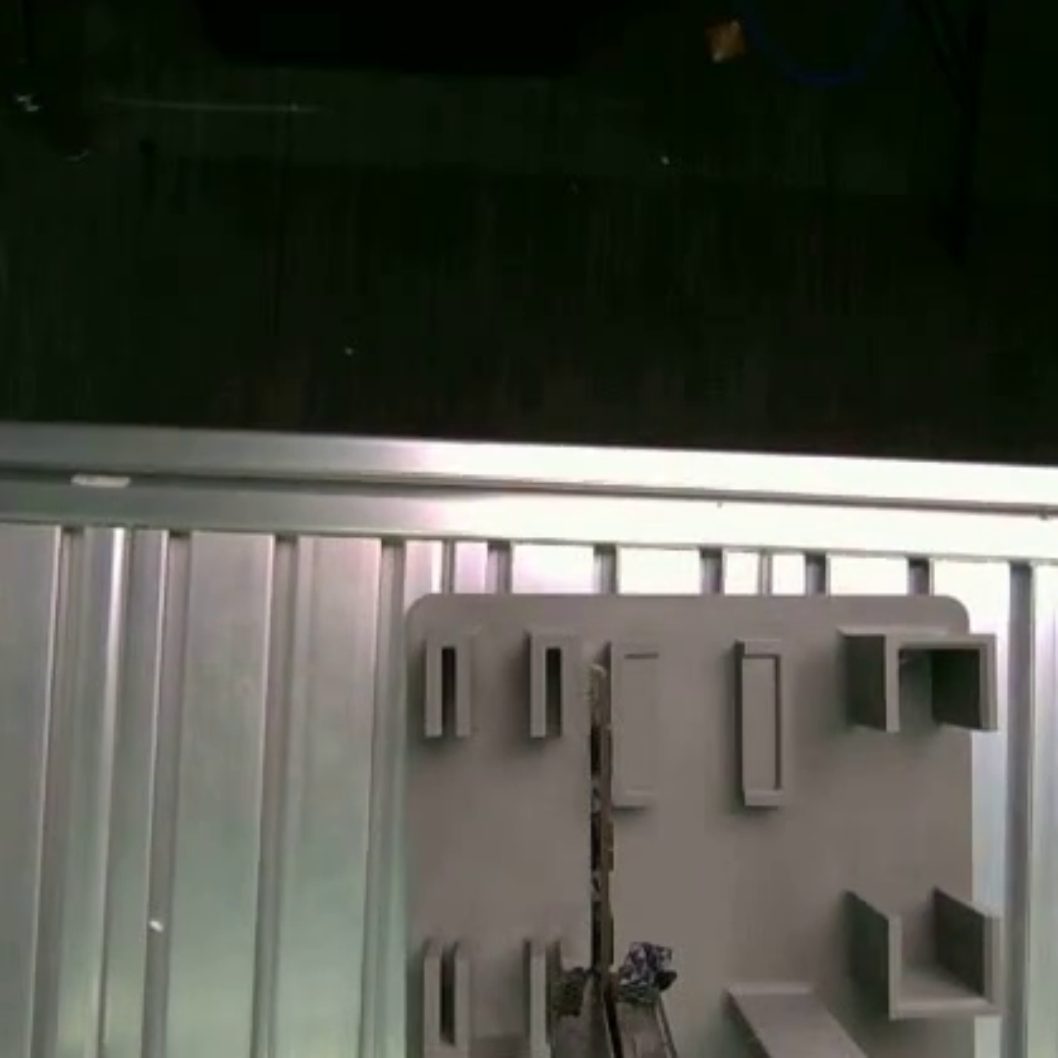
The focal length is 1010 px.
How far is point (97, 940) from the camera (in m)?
0.362
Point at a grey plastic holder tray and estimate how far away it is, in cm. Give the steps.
Position in the image: (791, 743)
Endpoints: (407, 853), (970, 853)
Apparent span = 970 - 407 = 563 px
True span ≈ 20.6 cm
Distance = focal length · true span / apparent span = 1010 · 20.6 / 563 = 37.0 cm
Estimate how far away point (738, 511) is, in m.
0.376
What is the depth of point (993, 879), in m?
0.372
